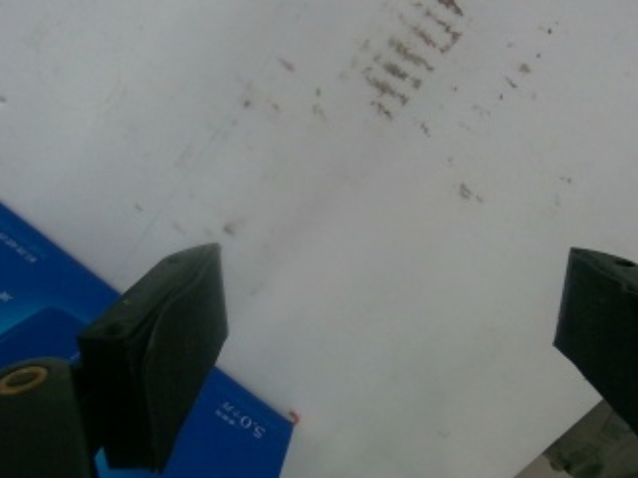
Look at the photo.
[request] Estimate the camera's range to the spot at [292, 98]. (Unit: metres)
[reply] 0.250 metres
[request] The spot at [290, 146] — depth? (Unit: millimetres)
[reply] 256 millimetres
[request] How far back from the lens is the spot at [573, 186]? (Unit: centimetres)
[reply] 24.3 centimetres
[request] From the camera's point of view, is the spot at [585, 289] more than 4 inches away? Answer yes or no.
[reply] no
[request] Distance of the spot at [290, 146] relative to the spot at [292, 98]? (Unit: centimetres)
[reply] 2.7 centimetres
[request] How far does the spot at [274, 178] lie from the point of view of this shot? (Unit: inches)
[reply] 10.3 inches
